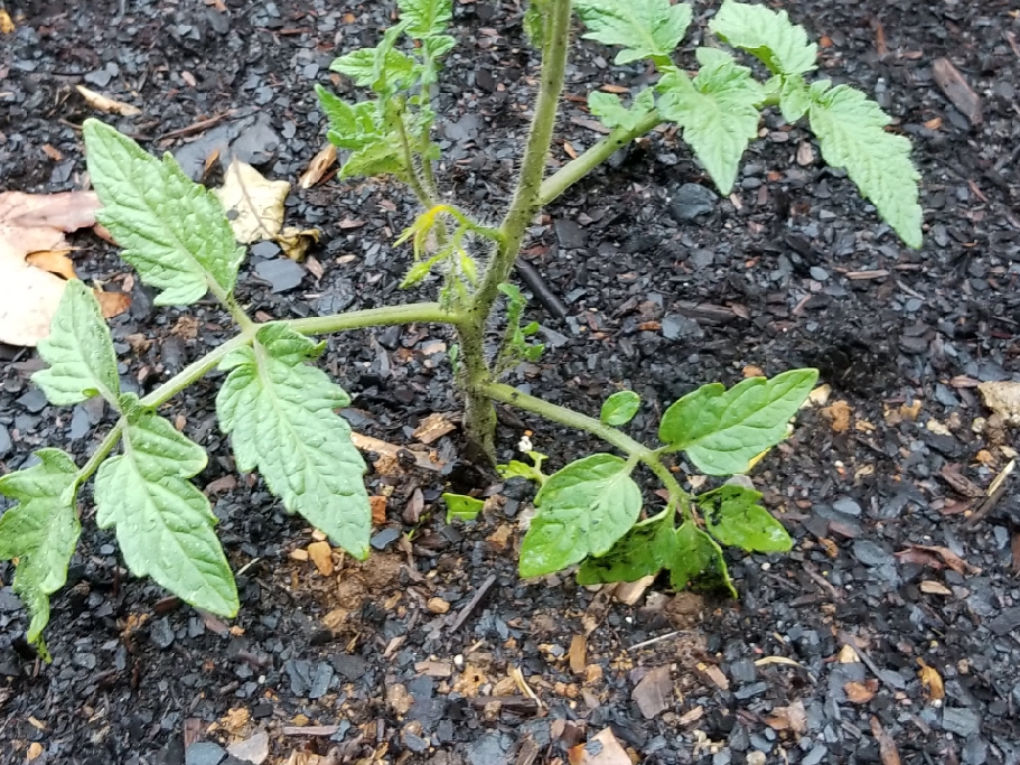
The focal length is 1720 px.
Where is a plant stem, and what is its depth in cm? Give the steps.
Position in the image: (593, 158)
Edge pixels: (537, 197), (660, 114)
Apparent size = √((660 − 537)² + (197 − 114)²) = 148 px
Physical size ≈ 4.2 cm
Depth = focal length × physical size / apparent size = 1720 × 4.2 / 148 = 48.8 cm
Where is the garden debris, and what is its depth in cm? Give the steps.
Position in the image: (252, 203)
Edge pixels: (232, 158), (269, 239)
Apparent size = √((269 − 232)² + (239 − 158)²) = 89 px
Physical size ≈ 3.3 cm
Depth = focal length × physical size / apparent size = 1720 × 3.3 / 89 = 63.8 cm
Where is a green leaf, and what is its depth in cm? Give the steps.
Position in the image: (296, 434)
Edge pixels: (250, 346), (361, 557)
Apparent size = √((361 − 250)² + (557 − 346)²) = 238 px
Physical size ≈ 6.2 cm
Depth = focal length × physical size / apparent size = 1720 × 6.2 / 238 = 44.8 cm
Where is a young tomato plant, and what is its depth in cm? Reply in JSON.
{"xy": [449, 242], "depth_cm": 48.6}
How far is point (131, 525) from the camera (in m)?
0.445
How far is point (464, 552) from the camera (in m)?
0.540
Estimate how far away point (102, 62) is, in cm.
67.6
